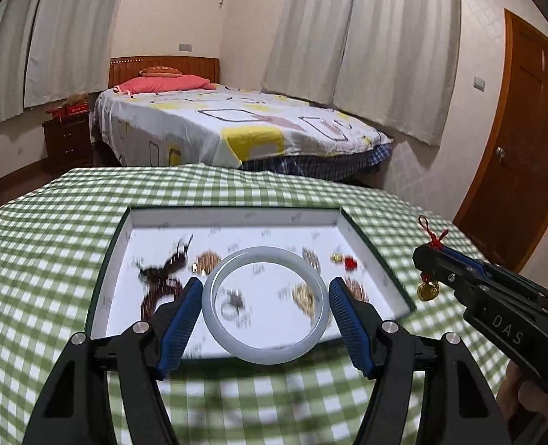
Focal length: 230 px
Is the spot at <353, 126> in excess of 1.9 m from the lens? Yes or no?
no

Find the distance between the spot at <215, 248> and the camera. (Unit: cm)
29.2

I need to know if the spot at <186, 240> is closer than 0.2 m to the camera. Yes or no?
no

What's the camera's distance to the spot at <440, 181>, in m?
1.353

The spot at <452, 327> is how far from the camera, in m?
0.231

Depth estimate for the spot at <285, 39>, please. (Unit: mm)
1634

